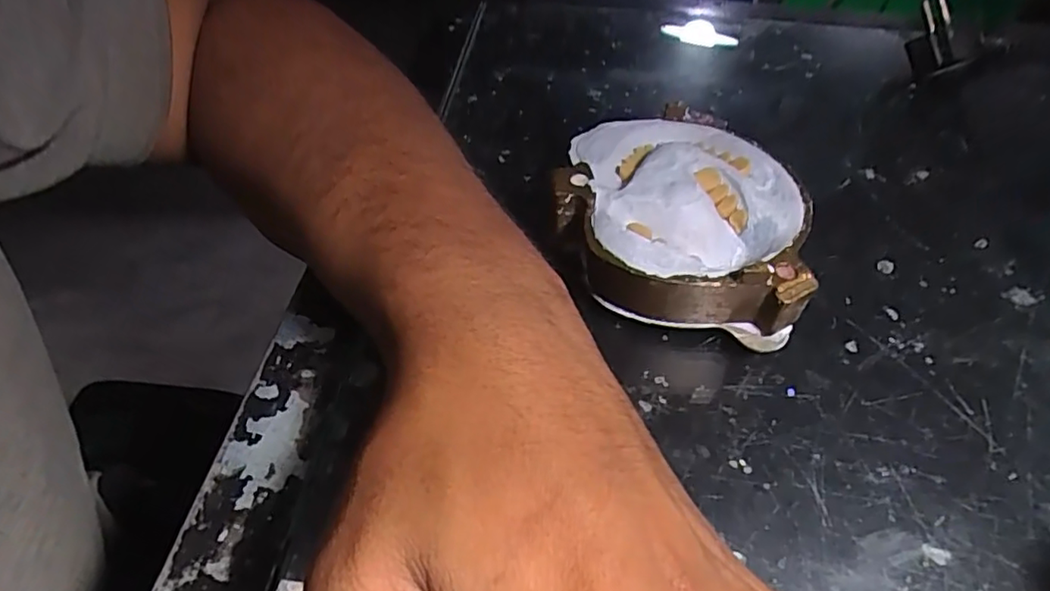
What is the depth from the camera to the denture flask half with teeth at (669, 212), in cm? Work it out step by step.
Edge pixels: (556, 227), (810, 227)
True span across the line of sight ≈ 10.3 cm
Span in the image = 810 − 556 = 254 px
Focal length ≈ 600 px
Distance from the camera = focal length × true span / span in the image = 600 × 10.3 / 254 = 24.3 cm
